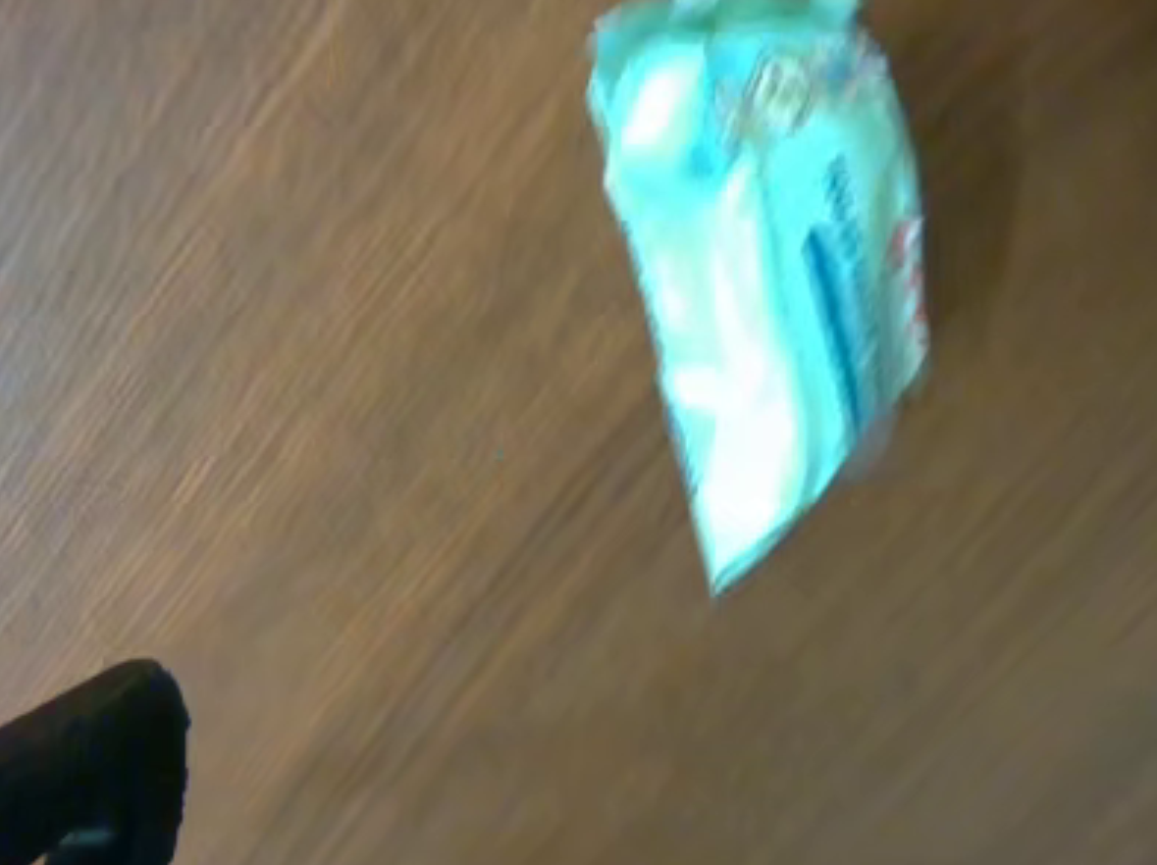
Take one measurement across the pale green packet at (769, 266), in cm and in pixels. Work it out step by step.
Real span ≈ 6.3 cm
Edge pixels: (642, 299), (924, 226)
Span in pixels = √((924 − 642)² + (299 − 226)²) = 291 px
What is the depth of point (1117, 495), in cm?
29.9
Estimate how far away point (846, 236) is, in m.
0.191
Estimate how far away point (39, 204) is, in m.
0.193
